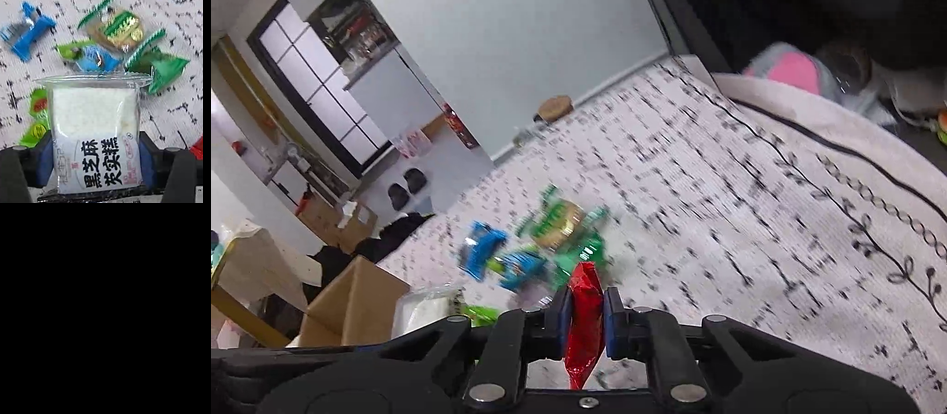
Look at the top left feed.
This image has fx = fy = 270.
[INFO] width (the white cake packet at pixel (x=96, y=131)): 1.8 inches
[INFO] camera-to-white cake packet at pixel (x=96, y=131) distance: 5.3 inches
